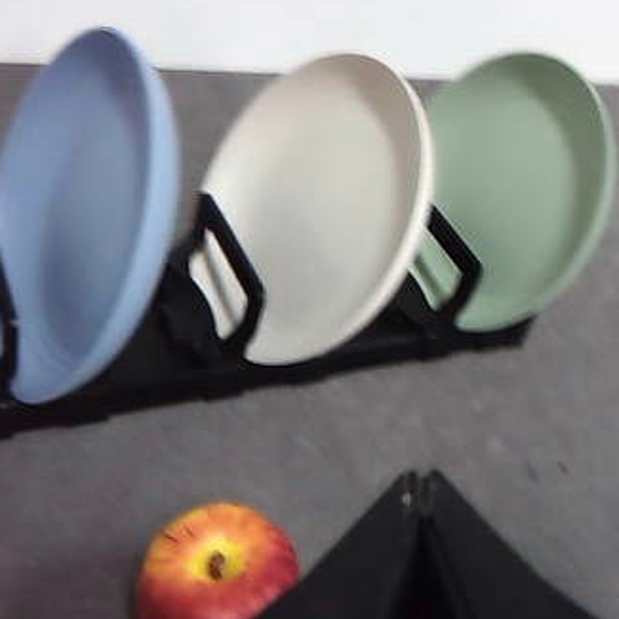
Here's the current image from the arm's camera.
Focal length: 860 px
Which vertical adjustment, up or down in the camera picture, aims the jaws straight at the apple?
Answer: Down
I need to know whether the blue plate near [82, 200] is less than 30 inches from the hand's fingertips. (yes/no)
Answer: Yes
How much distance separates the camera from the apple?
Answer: Approx. 14.9 inches
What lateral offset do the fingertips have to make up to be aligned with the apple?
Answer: 3.4 inches left
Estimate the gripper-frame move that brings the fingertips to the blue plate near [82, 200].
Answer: 7.6 inches left, then 1.4 inches down, then 15.1 inches forward
